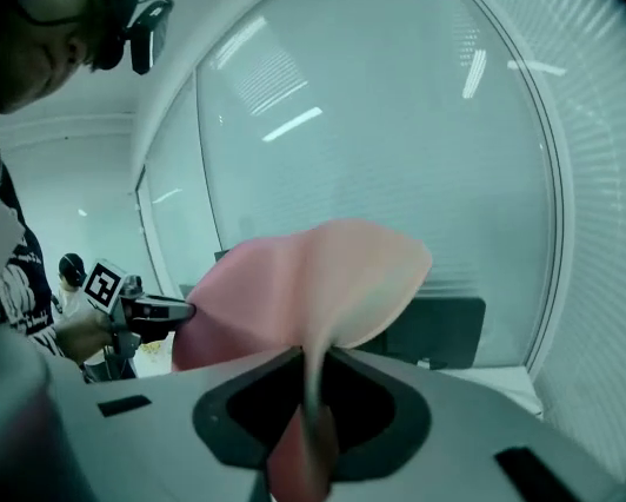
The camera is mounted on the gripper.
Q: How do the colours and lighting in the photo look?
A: The photo has a strong blue-green tint, with ceiling lights reflecting in the glass.
Q: Depth to the point located at x=444, y=324, please. Measure in cm. Answer in a sentence.
A: It's roughly 37 centimeters from the lens.
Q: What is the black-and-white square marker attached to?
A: It is on the handheld gripper device held by the person on the left.
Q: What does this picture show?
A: A gripper's dark jaws hold a floppy pinkish sheet of material while a person at the left grips its other side with a handheld device, in a room with large glass panels.
